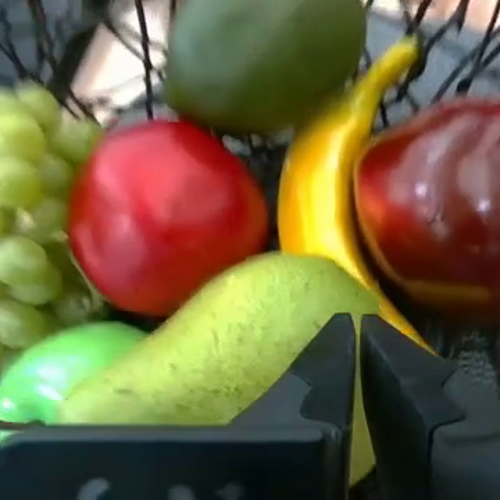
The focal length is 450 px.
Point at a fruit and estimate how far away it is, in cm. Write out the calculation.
Location: (168, 206)
Opposite edges: (80, 265), (235, 157)
Apparent size = √((235 − 80)² + (265 − 157)²) = 189 px
True size ≈ 7.1 cm
Depth = focal length × true size / apparent size = 450 × 7.1 / 189 = 16.9 cm
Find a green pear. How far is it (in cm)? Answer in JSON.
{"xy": [215, 356], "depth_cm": 11.4}
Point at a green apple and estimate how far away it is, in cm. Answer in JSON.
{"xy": [72, 354], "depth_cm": 15.3}
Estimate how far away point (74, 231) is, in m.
0.169
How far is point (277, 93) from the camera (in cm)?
16.6
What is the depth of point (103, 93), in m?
0.295
